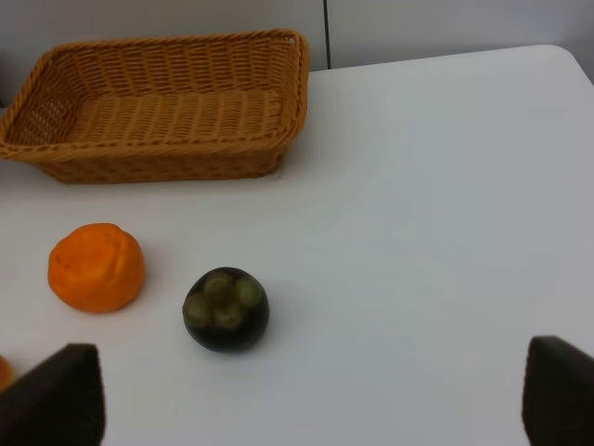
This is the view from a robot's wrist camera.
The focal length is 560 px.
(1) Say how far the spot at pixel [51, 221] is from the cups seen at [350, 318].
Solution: I can't find the cups in this picture.
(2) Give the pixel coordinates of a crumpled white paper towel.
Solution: I can't tell, because I don't see any crumpled white paper towel.
(3) In terms of distance to the camera, which is greater: the spot at pixel [190, 232] or the spot at pixel [3, 22]?
Solution: The spot at pixel [3, 22], it's more distant.
